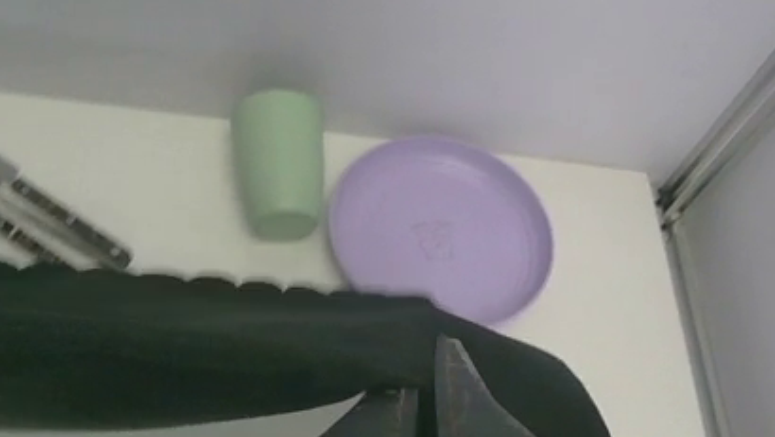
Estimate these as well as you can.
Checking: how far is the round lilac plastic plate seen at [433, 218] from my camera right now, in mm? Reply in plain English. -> The camera is 661 mm from the round lilac plastic plate seen at [433, 218].
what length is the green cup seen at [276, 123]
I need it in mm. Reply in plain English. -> I make the green cup seen at [276, 123] about 120 mm.
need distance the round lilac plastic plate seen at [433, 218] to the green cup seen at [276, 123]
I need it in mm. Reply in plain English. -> roughly 160 mm
